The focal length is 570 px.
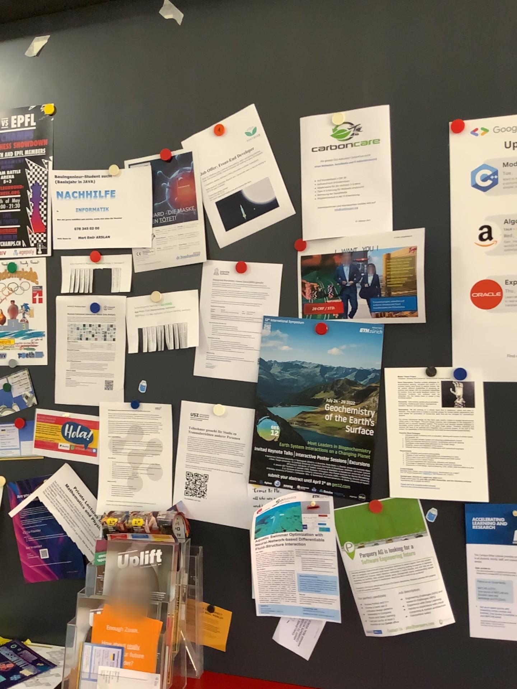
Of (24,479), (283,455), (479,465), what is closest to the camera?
(479,465)

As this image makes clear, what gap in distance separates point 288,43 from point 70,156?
657 millimetres

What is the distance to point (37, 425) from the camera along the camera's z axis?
1599 millimetres

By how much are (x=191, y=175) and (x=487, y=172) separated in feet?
2.33

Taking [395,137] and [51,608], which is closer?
[395,137]

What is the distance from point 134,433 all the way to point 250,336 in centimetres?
41

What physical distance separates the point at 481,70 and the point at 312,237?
52 centimetres

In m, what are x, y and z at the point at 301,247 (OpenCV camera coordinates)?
(0.11, -0.22, 1.39)

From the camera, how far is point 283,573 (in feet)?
4.53

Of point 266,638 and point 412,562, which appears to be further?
point 266,638

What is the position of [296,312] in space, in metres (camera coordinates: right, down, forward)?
(0.09, -0.06, 1.39)

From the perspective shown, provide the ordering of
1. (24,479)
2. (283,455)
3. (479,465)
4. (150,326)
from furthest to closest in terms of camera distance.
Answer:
1. (24,479)
2. (150,326)
3. (283,455)
4. (479,465)

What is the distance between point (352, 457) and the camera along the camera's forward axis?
135 cm

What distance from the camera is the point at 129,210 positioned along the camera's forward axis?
1.52 meters

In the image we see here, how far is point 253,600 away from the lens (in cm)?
140

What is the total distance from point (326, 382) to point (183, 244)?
1.65ft

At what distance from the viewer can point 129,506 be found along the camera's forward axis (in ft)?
4.96

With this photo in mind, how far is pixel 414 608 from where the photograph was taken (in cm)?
129

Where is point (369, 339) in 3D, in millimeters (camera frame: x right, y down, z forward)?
(259, 5, 1332)

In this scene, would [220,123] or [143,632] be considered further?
[220,123]

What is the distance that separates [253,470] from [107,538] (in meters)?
0.41

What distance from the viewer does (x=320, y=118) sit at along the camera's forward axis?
138 cm

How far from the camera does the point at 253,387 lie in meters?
1.42
